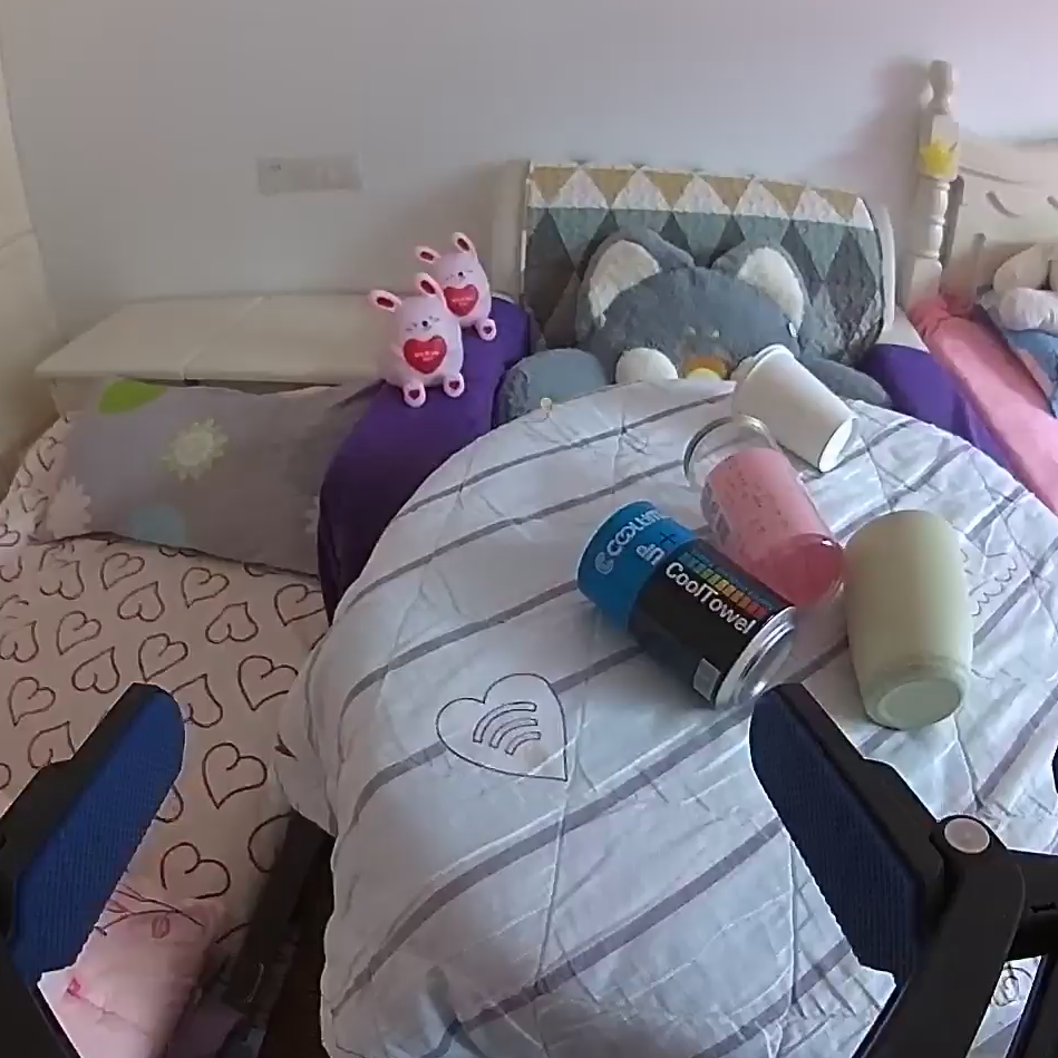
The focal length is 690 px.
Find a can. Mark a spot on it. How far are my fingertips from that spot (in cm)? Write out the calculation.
Where the fingertips would meet: at (459, 671), depth ≈ 13.1 cm
Can: at (715, 625), depth ≈ 30.3 cm
Ahead = object depth - fingertip depth = 30.3 - 13.1 = 17.2 cm
Right of the fingertips ≈ 12.0 cm
Down from the fingertips ≈ 2.8 cm
Straight-line distance = √(ahead² + right² + down²) = √(17.2² + 12.0² + 2.8²) = 21.2 cm
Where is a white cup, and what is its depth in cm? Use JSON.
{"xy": [802, 415], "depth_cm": 47.5}
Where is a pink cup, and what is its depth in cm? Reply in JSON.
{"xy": [758, 510], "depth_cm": 36.4}
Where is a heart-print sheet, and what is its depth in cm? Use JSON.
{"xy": [21, 641], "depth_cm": 94.2}
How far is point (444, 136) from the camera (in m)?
1.27
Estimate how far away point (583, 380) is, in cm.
102.3
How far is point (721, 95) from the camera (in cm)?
107.5
